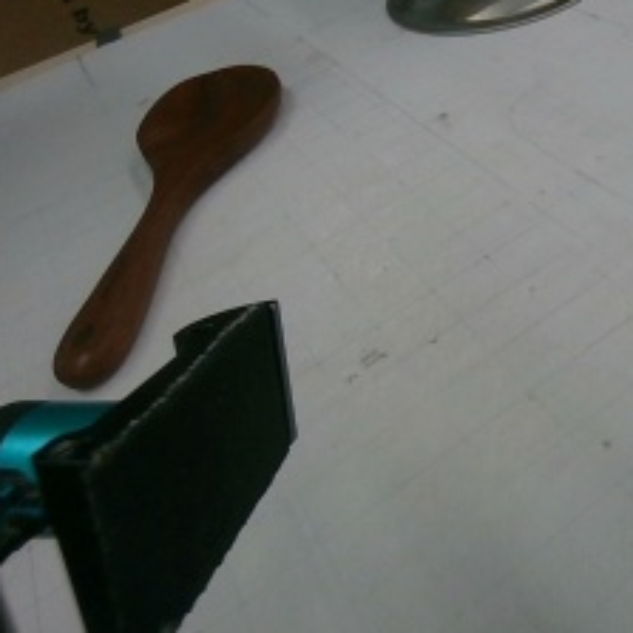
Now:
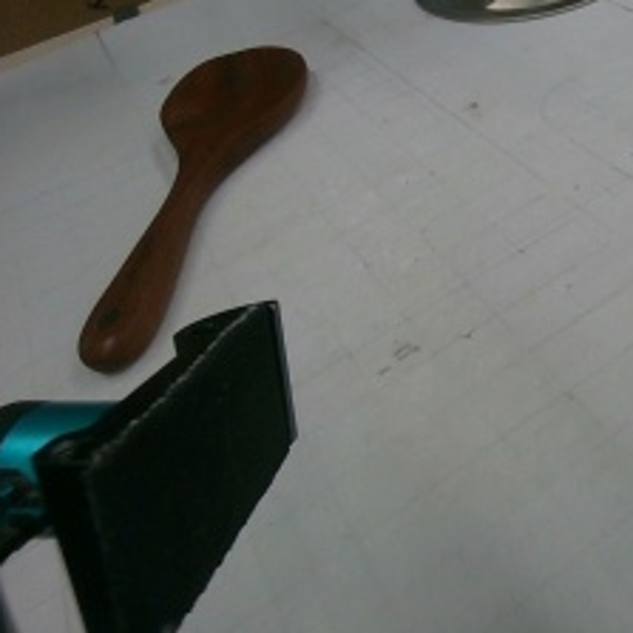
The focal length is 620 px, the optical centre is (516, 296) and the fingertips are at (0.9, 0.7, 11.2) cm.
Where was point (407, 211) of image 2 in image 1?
[377, 221]
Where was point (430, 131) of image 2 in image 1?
[400, 143]
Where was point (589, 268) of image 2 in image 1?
[551, 271]
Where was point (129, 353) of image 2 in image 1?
[103, 370]
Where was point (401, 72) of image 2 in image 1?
[374, 85]
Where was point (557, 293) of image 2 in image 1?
[521, 297]
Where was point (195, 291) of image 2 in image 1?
[169, 307]
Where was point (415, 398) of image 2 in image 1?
[382, 403]
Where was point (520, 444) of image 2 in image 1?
[483, 444]
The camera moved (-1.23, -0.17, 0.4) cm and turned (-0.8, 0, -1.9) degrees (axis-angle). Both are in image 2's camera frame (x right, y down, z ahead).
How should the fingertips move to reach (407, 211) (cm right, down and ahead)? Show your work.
Match in image 1: (377, 221)
Lens distortion: small
Corrected for the turn = (377, 221) rotated by (0.8, 0, 1.9) degrees = (379, 208)
Parallax in x = 379 - 407 = -28 px
Pixels from centre = 379 - 516 = -137 px
Depth = (focal length × move right - pixels from centre × move ahead) / parallax = (620 × (-1.23) - (-137) × 0.4) / (-28) = (-762.6 - (-54.8)) / (-28) = -707.8 / (-28) = 25.3 cm
Right of the camera = (x - centre x) × depth / focal length = (407 - 516) × 25.3 / 620 = -4.4 cm
Down from the camera = (y - centre y) × depth / focal length = (211 - 296) × 25.3 / 620 = -3.5 cm
Offset = (right, down, depth) - fingertips = (-4.4, -3.5, 25.3) - (0.9, 0.7, 11.2) = (-5.3, -4.2, 14.1) cm
Would the fingertips close on that exact spot? no
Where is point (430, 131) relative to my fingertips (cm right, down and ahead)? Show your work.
Match in image 1: (400, 143)
Lens distortion: small
Corrected for the turn = (400, 143) rotated by (0.8, 0, 1.9) degrees = (405, 130)
Parallax in x = 405 - 430 = -25 px
Pixels from centre = 405 - 516 = -111 px
Depth = (focal length × move right - pixels from centre × move ahead) / parallax = (620 × (-1.23) - (-111) × 0.4) / (-25) = (-762.6 - (-44.4)) / (-25) = -718.2 / (-25) = 28.7 cm
Right of the camera = (x - centre x) × depth / focal length = (430 - 516) × 28.7 / 620 = -4.0 cm
Down from the camera = (y - centre y) × depth / focal length = (131 - 296) × 28.7 / 620 = -7.6 cm
Offset = (right, down, depth) - fingertips = (-4.0, -7.6, 28.7) - (0.9, 0.7, 11.2) = (-4.9, -8.3, 17.5) cm
Would the fingertips close on that exact spot? no
